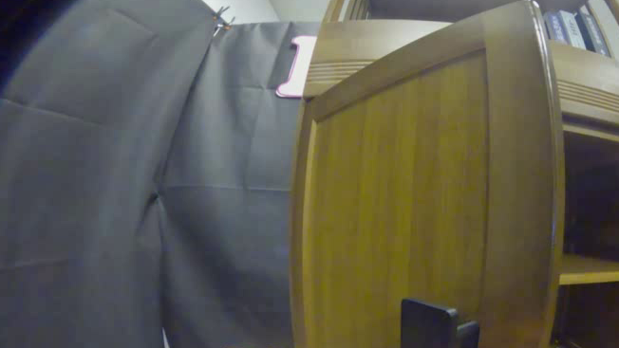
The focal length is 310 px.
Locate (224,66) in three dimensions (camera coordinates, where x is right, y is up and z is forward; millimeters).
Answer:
(-392, 514, 1190)

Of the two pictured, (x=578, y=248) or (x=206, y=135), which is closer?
(x=578, y=248)

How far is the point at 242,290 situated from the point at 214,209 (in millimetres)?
319

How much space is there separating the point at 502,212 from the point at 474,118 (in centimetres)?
6.6

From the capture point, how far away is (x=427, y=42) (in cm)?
20.3

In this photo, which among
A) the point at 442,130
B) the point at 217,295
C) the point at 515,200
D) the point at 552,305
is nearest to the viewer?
the point at 552,305

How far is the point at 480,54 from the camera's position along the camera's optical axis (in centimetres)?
15.5

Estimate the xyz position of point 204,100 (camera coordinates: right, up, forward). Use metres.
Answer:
(-0.433, 0.338, 1.132)

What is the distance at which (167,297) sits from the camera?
0.892 metres

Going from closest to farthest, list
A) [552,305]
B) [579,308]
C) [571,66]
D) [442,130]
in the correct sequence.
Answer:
[552,305] → [442,130] → [571,66] → [579,308]

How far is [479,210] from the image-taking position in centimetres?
13.8

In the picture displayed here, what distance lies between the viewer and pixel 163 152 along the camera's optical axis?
994 millimetres

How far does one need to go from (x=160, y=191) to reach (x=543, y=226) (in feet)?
3.563

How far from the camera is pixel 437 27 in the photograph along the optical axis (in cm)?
37.1

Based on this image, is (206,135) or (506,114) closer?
(506,114)

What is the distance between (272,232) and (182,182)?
0.390m

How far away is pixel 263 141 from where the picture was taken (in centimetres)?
108.6

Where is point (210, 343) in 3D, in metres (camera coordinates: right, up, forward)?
(-0.402, -0.613, 0.873)

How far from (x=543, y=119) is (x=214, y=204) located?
3.325ft

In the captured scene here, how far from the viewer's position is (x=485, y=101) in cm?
14.8

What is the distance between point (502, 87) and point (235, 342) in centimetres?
109.1

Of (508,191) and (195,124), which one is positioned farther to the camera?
(195,124)

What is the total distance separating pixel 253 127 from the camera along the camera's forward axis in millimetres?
1102
